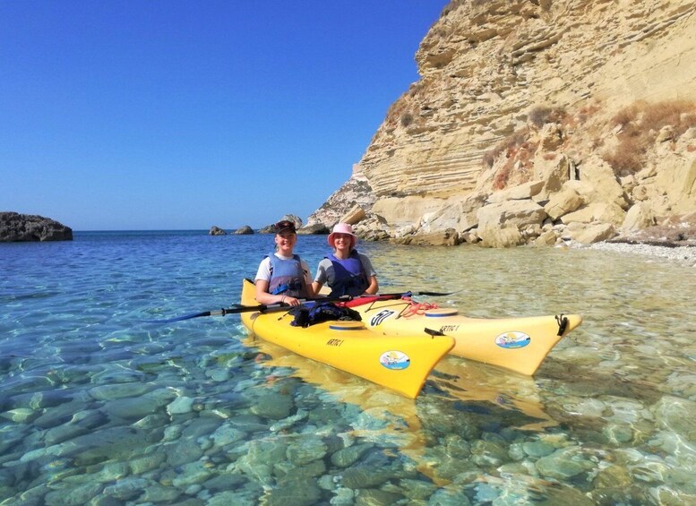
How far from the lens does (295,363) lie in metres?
4.64

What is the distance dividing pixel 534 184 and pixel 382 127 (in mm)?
19193

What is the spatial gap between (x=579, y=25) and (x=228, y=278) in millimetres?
23677

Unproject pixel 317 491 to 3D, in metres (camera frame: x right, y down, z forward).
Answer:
(-0.16, 1.24, 2.44)

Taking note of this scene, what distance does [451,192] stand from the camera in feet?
99.1

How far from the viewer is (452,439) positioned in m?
2.94

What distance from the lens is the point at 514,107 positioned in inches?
1070

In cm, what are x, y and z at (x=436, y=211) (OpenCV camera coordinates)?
(518, -241, 2745)

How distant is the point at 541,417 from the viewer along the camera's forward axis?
3.23 metres

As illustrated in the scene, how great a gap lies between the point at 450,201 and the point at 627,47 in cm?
1141

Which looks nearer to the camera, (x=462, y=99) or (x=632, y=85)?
(x=632, y=85)

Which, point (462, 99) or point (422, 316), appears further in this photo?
point (462, 99)

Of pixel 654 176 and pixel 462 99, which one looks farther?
pixel 462 99

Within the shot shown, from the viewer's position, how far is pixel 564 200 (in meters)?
19.3

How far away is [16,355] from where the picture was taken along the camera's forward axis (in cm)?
493

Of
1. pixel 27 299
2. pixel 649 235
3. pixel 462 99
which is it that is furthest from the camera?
pixel 462 99

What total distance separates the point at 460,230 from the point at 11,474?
74.5 ft

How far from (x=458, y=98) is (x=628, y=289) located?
24150 mm

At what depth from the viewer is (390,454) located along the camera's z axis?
2773mm

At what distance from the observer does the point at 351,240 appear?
5.66 m

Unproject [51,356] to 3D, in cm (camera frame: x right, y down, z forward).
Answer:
(-307, 108, 487)

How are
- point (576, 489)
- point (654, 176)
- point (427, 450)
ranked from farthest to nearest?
point (654, 176)
point (427, 450)
point (576, 489)

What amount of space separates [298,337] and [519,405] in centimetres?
212
